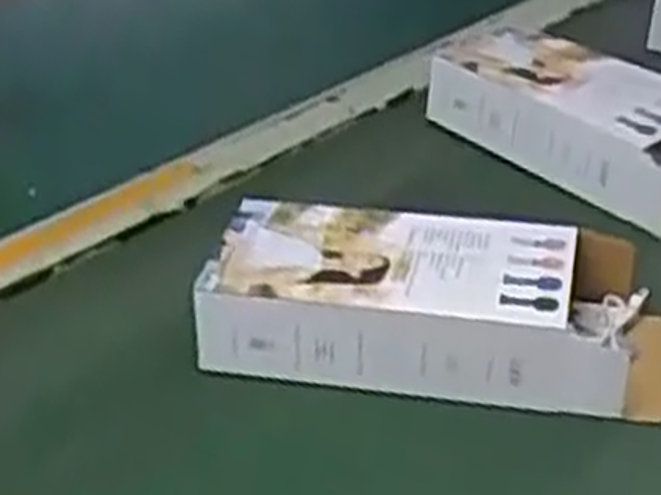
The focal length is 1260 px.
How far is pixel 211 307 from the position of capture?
645 millimetres

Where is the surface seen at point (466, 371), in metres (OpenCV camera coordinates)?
(0.068, 0.063, 0.629)

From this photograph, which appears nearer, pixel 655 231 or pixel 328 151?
pixel 655 231

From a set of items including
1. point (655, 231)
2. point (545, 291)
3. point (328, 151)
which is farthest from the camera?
point (328, 151)

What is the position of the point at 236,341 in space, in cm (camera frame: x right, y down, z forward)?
(-4.8, 4.9, 65.3)

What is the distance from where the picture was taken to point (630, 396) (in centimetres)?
62.3

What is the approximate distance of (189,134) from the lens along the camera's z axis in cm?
162.4

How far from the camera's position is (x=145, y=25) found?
4.968 ft

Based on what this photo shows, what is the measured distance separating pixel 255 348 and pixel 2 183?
14.19 inches

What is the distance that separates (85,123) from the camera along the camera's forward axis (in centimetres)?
163.1

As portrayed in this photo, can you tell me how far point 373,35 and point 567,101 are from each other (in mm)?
621

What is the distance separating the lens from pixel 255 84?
1.532 m

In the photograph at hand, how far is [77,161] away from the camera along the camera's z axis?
1.677 m

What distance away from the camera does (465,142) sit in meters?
0.880

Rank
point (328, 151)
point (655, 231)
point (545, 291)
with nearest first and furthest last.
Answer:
point (545, 291), point (655, 231), point (328, 151)

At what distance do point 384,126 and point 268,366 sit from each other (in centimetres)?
30.2

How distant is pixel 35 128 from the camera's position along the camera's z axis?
163.8 centimetres

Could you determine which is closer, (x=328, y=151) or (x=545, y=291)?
(x=545, y=291)

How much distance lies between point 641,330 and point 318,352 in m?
0.177

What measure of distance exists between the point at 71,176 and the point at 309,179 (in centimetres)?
87.9

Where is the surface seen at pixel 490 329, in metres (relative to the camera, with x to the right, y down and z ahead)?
(0.079, 0.040, 0.614)

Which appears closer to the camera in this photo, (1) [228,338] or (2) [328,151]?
(1) [228,338]

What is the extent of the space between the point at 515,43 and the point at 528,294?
0.319 metres
